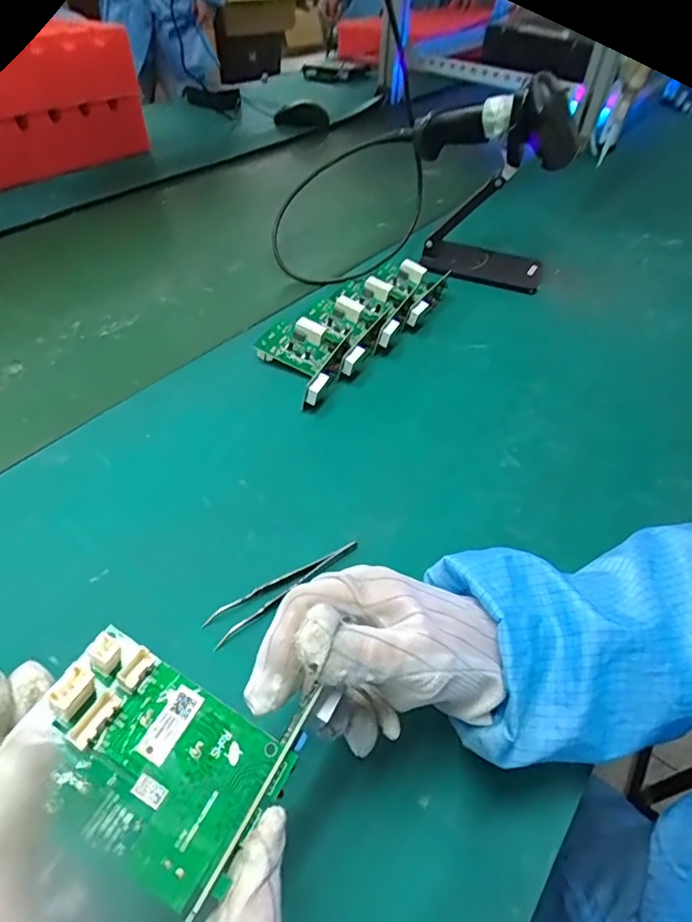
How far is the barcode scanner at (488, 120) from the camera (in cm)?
67.3
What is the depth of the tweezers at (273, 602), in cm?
37.0
